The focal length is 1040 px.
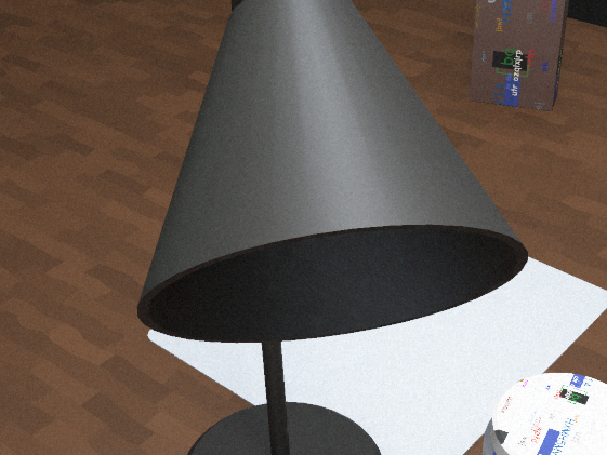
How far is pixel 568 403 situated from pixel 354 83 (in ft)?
1.062

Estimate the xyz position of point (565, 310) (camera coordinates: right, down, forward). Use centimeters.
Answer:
(20.2, 6.4, 80.6)

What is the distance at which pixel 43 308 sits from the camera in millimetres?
831

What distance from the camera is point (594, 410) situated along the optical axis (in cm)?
54.6

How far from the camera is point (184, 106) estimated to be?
1099mm

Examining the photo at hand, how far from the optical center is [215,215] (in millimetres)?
263

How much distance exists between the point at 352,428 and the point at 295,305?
358mm

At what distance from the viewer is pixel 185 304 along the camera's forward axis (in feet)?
1.055

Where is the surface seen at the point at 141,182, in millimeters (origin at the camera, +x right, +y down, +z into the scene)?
(-152, -43, 980)

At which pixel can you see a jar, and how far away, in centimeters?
[564, 447], 52.5 centimeters

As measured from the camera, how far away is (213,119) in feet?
0.950

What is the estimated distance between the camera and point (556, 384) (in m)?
0.562

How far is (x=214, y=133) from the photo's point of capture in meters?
0.285

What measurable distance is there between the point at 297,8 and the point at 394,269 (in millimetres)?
93
